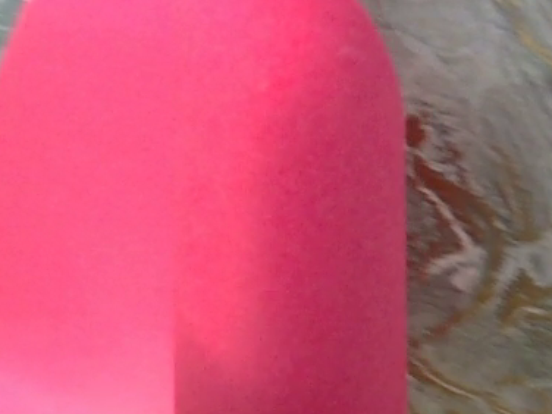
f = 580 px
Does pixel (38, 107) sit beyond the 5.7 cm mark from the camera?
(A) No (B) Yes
B
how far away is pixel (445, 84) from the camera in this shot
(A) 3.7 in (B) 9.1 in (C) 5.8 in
A
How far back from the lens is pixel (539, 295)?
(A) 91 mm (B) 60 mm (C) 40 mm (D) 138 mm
A
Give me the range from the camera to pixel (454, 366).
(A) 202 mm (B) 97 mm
B
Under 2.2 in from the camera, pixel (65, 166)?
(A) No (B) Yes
A
